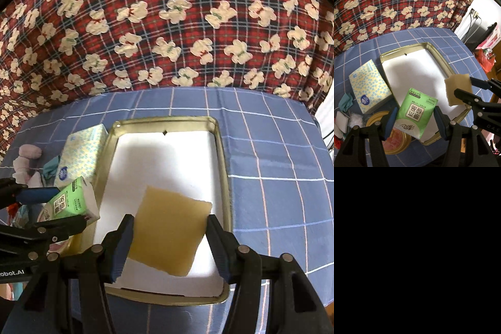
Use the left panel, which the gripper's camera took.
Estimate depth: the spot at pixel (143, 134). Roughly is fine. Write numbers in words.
Thirty-one centimetres
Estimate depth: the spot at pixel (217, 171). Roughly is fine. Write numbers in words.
Twenty-five centimetres
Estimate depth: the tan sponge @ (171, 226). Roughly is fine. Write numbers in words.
Eleven centimetres
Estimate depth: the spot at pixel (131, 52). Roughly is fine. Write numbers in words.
Thirty-two centimetres
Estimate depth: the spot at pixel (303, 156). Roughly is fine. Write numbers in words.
Twenty-six centimetres
